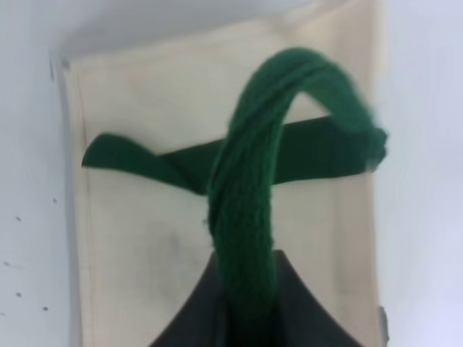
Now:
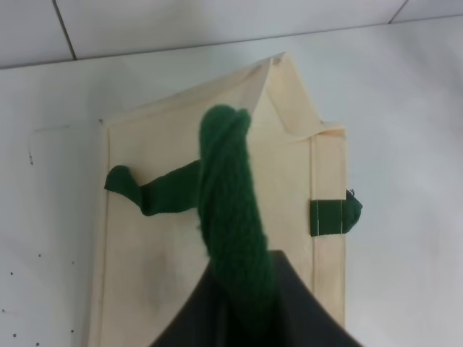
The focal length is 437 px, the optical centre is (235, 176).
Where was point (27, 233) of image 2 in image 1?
[41, 171]
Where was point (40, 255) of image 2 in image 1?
[55, 199]
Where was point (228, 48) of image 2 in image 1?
out of view
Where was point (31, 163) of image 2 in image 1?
[51, 80]
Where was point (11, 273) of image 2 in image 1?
[18, 217]
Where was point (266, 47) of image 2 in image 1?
out of view
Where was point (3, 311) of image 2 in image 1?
[5, 263]
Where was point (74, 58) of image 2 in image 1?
out of view
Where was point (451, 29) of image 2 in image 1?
out of view
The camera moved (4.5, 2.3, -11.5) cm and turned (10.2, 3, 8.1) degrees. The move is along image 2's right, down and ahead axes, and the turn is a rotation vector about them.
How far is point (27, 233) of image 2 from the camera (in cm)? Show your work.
Same point in image 1: (41, 171)
Lens distortion: small
With the camera's turn undone = (41, 171) rotated by (-10.2, -3, -8.1) degrees = (16, 281)
Parallax in y = 281 − 233 = 48 px
Pixels from centre = 281 − 176 = 105 px
Depth = (focal length × move down − pixels from centre × move ahead) / parallax = (437 × 2.3 − 105 × (-11.5)) / 48 = (1005.1 − (-1207.5)) / 48 = 2212.6 / 48 = 46.1 cm
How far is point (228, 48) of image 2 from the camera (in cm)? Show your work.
Same point in image 1: out of view, so can't triangulate
Estimated depth ≈ 53.5 cm
